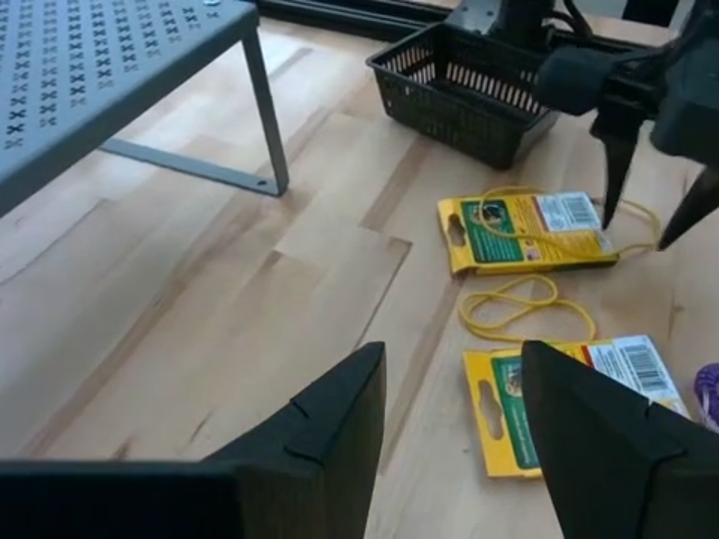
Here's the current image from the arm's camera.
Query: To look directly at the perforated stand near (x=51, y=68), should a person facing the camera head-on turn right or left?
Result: Right.
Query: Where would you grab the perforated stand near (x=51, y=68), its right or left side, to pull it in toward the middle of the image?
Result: Right.
